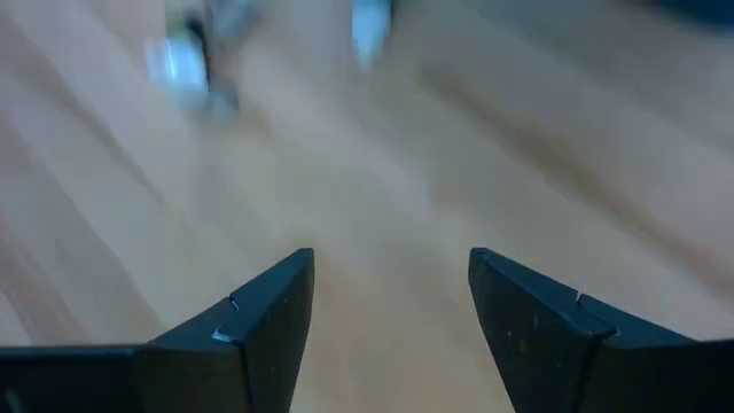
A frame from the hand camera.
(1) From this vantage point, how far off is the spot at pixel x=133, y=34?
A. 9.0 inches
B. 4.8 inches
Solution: A
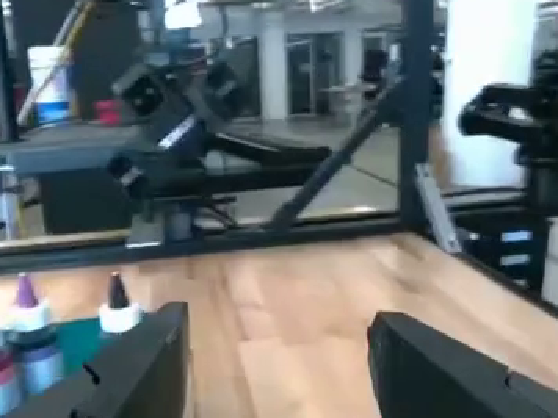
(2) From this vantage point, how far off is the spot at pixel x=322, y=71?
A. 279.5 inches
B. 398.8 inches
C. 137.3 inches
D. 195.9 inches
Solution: C
